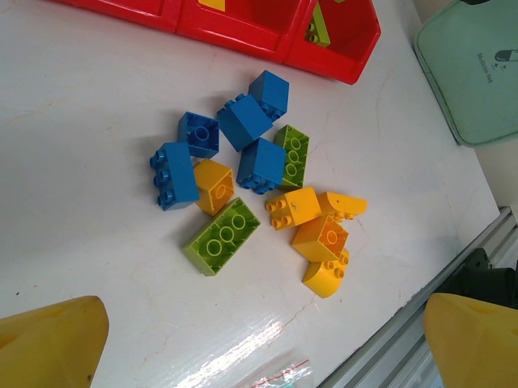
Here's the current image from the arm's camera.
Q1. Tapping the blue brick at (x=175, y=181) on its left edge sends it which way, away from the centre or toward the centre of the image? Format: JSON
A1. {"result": "toward the centre"}

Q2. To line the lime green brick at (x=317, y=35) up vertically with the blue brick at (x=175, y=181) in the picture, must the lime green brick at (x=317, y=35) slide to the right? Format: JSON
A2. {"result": "no"}

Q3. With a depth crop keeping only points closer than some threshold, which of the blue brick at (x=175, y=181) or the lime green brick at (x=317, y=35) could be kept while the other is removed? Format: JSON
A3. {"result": "the blue brick"}

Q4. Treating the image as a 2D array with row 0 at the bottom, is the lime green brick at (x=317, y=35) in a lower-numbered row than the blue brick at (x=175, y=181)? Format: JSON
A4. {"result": "no"}

